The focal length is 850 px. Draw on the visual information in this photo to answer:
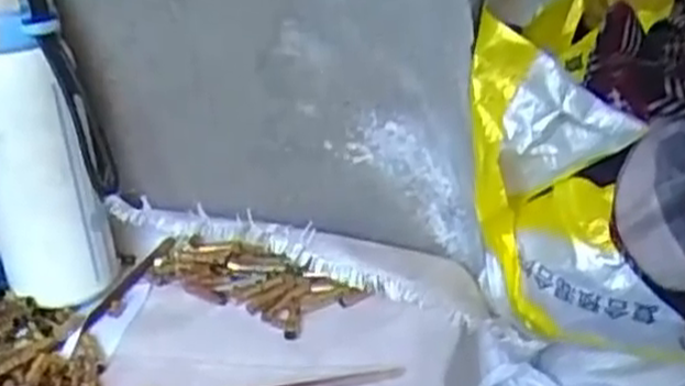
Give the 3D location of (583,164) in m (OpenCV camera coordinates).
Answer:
(0.167, -0.020, 0.577)

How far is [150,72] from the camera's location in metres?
0.581

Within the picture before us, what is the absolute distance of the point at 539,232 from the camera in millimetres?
622

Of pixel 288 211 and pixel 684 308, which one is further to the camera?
pixel 288 211

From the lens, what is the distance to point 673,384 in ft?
1.995

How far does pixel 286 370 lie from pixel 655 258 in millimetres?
251

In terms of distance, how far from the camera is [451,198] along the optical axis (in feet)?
2.039

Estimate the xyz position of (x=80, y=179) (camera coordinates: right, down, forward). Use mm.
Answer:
(-169, -8, 583)

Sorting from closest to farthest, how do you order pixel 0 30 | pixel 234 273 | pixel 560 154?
pixel 0 30
pixel 560 154
pixel 234 273

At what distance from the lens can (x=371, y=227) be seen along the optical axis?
63.7 centimetres

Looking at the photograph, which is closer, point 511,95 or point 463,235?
point 511,95

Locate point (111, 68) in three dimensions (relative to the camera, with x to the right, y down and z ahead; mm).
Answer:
(-148, -80, 581)

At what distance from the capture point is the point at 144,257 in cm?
67.5

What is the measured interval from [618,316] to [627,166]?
4.12 inches

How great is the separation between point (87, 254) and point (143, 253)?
0.208ft

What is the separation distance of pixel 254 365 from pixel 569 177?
9.80 inches

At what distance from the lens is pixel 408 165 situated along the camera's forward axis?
0.615 metres

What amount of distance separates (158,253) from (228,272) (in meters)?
0.063

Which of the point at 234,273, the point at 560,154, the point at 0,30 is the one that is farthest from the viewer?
the point at 234,273

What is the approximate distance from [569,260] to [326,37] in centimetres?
22.4

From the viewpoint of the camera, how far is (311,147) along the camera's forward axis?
615mm

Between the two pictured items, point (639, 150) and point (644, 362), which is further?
point (644, 362)

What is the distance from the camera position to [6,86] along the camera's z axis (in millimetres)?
541
